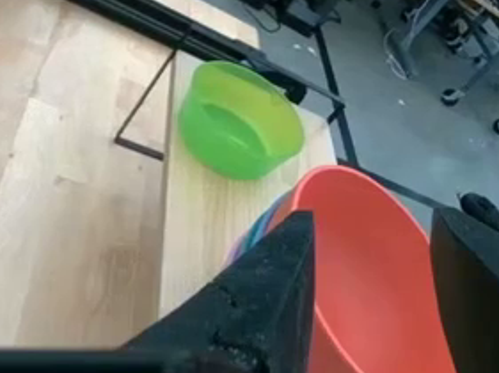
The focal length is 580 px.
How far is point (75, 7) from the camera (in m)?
0.78
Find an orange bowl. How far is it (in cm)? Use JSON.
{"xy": [361, 281], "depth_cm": 36.4}
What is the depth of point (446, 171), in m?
3.26
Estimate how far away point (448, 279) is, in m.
0.10
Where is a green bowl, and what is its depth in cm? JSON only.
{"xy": [238, 123], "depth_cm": 53.5}
